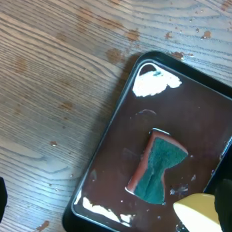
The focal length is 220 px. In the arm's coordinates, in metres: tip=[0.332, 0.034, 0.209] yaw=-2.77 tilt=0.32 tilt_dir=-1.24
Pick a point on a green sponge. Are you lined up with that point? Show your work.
Green sponge: at (157, 168)
Going straight down, the gripper lands at: (108, 115)
Offset right in the picture ≈ 0.067 m
Offset up in the picture ≈ -0.069 m
Picture right, in the arm's axes = (cos(yaw), sin(yaw)) = (cos(-2.77), sin(-2.77)) = (-0.932, -0.363)
Picture up, in the arm's axes = (-sin(yaw), cos(yaw)) = (0.363, -0.932)
Move = offset right × picture right + offset up × picture up = 0.067 × (-0.932, -0.363) + (-0.069) × (0.363, -0.932) = (-0.087, 0.040) m
New position = tip + move = (0.332, 0.034) + (-0.087, 0.040) = (0.245, 0.074) m
Distance to move = √((-0.087)² + 0.040²) = 0.096 m
Lined up (within 0.02 m)? 0.096 ≥ 0.02, so no
